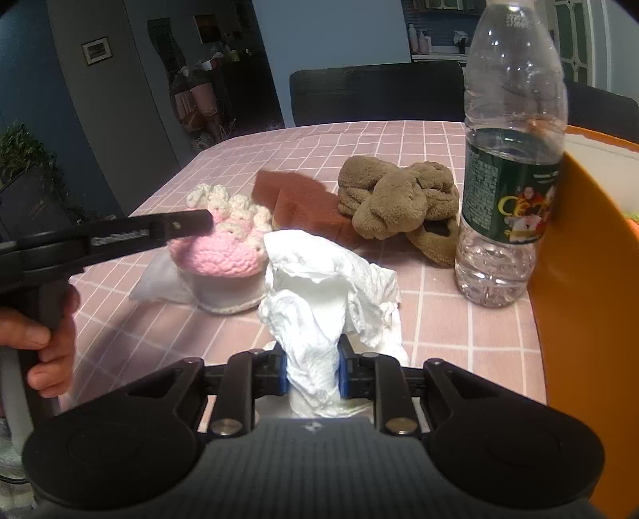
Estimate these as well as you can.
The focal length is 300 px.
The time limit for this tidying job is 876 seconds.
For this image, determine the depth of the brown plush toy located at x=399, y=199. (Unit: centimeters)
20.2
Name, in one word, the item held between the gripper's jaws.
Tissue
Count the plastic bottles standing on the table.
One bottle
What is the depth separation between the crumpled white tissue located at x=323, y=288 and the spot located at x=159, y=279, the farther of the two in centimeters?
14.5
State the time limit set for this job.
The time limit for this job is 876 seconds.
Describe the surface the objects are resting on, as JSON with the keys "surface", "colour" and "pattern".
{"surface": "table", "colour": "pink", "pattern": "grid of white lines"}
